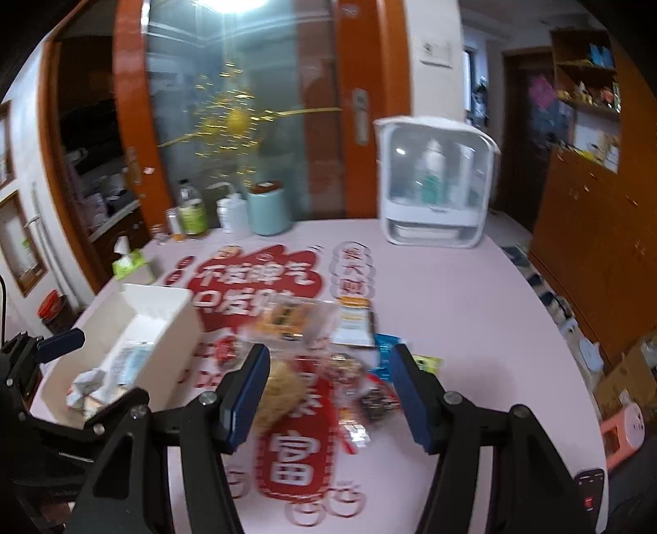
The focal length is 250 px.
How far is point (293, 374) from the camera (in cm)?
25.8
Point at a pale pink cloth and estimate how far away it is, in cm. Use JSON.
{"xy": [451, 308], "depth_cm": 36.5}
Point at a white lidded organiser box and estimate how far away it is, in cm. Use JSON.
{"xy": [435, 185], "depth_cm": 44.5}
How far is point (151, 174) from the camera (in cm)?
58.1
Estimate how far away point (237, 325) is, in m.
0.370
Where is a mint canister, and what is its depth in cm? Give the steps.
Location: (268, 209)
Edges: (247, 214), (287, 203)
Apparent span = √((287 − 247)² + (214 − 203)²) = 41 px
Physical span ≈ 10.0 cm
Distance from the camera = focal length × physical span ÷ apparent span = 250 × 10.0 ÷ 41 = 61.0 cm
